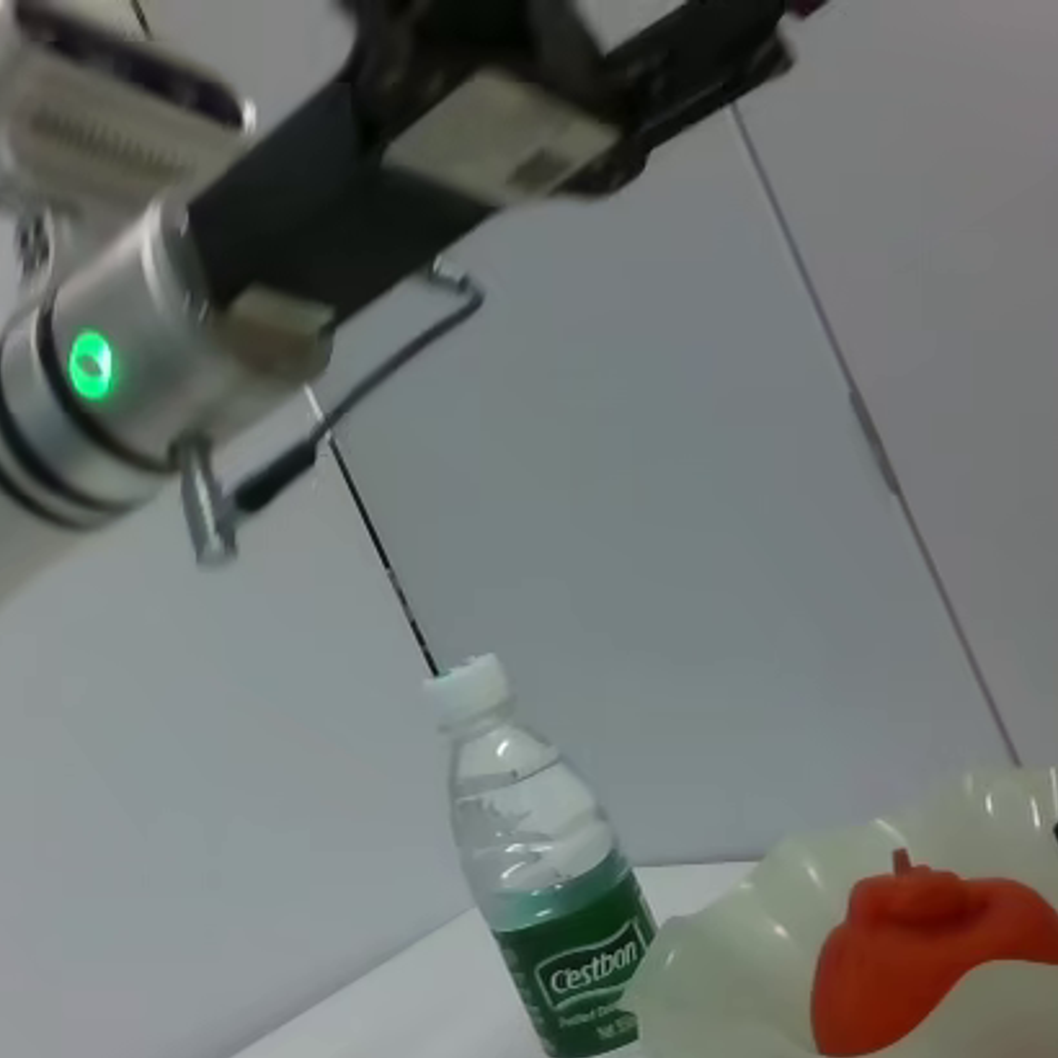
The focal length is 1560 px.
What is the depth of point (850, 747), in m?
0.753
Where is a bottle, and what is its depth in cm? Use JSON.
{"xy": [561, 912], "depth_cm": 57.1}
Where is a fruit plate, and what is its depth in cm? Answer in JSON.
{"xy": [778, 997], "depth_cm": 56.4}
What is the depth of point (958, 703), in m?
0.691
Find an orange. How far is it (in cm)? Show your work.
Pixel: (927, 948)
Opposite edges: (814, 980), (1034, 890)
Apparent size = sqrt((1034 - 814)^2 + (980 - 890)^2) = 238 px
Real size ≈ 7.4 cm
Depth = focal length * real size / apparent size = 1560 * 7.4 / 238 = 48.5 cm
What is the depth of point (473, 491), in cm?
90.9
